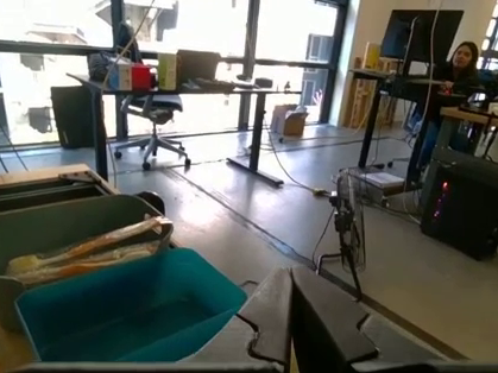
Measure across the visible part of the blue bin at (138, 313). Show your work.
Real size ≈ 20.5 cm
Edge pixels: (32, 345), (238, 286)
Size in the image = √((238 − 32)² + (345 − 286)²) = 214 px
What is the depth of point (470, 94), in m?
2.833
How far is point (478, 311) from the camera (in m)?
1.956
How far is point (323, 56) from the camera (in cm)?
507.8
